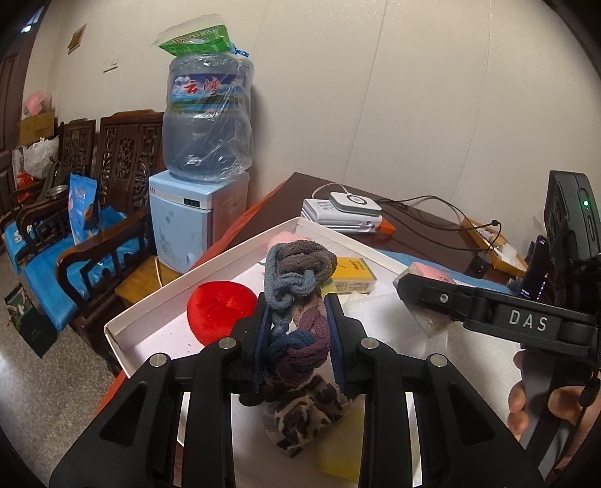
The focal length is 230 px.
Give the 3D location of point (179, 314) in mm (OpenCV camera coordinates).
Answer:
(-119, 70, 205)

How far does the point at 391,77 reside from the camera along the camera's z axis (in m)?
0.54

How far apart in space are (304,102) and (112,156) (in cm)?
93.0

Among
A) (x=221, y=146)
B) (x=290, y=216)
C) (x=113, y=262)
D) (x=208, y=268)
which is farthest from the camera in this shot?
(x=113, y=262)

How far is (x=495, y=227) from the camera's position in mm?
665

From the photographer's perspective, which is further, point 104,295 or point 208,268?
point 104,295

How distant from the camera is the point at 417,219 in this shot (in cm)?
61.6

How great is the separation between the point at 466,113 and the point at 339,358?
84.8 centimetres

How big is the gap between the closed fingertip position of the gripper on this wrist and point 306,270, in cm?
2.7

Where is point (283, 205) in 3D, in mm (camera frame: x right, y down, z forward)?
(-30, -84, 482)

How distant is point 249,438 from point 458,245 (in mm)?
642

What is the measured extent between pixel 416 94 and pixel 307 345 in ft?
2.57

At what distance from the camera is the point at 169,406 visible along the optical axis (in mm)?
51

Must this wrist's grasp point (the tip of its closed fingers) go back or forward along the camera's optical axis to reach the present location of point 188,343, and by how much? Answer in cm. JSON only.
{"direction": "forward", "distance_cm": 5.2}

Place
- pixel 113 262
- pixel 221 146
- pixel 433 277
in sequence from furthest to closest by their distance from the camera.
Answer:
1. pixel 113 262
2. pixel 221 146
3. pixel 433 277

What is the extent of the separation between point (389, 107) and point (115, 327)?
806mm

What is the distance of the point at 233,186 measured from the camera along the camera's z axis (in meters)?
0.68

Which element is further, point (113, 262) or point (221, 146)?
point (113, 262)

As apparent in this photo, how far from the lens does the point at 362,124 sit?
25.29 inches

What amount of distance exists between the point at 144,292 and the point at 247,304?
671mm

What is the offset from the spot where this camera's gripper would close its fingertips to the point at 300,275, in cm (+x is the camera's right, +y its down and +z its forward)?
(0.1, -2.0, -1.6)

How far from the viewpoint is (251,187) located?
2.753 feet

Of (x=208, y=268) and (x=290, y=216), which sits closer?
(x=208, y=268)

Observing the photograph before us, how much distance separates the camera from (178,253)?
702mm

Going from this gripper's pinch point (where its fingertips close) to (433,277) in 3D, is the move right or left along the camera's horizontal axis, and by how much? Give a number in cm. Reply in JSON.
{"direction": "right", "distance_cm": 9.2}

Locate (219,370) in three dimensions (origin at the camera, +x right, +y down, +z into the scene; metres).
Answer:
(-0.025, 0.039, 0.062)

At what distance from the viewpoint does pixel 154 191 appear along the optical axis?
0.61 metres
